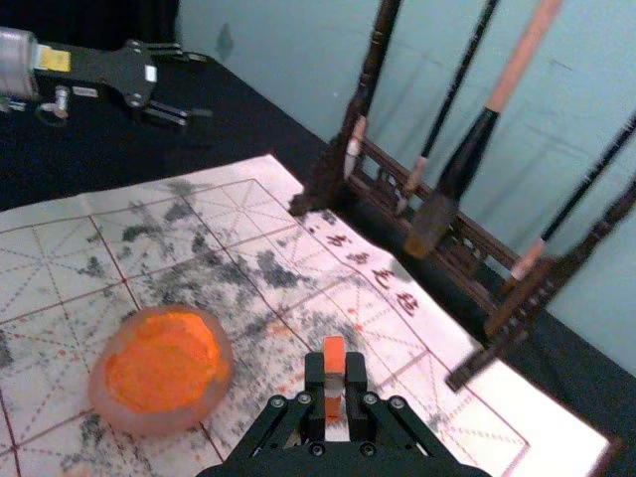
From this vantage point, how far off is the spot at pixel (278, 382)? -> 298 millimeters
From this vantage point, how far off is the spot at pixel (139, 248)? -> 377 millimeters
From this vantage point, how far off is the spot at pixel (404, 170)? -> 378 millimeters
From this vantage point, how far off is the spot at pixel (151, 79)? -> 366 millimeters
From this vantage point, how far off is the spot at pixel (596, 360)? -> 379 millimeters
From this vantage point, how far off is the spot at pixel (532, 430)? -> 307 millimeters
